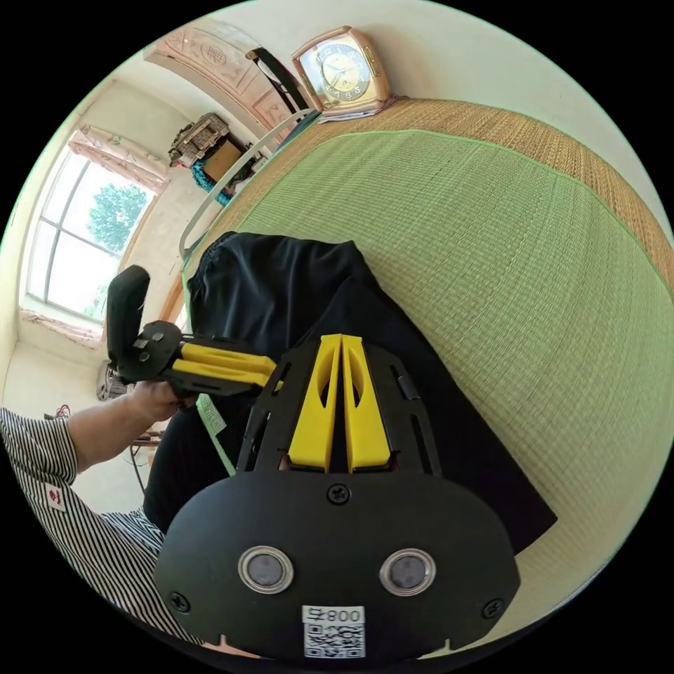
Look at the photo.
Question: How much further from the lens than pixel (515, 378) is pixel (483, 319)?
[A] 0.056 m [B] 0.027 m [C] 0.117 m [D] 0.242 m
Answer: B

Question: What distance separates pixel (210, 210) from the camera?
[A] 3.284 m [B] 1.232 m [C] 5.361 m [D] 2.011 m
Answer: D

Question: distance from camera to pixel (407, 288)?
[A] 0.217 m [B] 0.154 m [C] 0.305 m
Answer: A

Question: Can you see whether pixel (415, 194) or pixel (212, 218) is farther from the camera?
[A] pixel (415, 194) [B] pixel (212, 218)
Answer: B

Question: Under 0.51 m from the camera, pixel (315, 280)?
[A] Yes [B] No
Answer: A

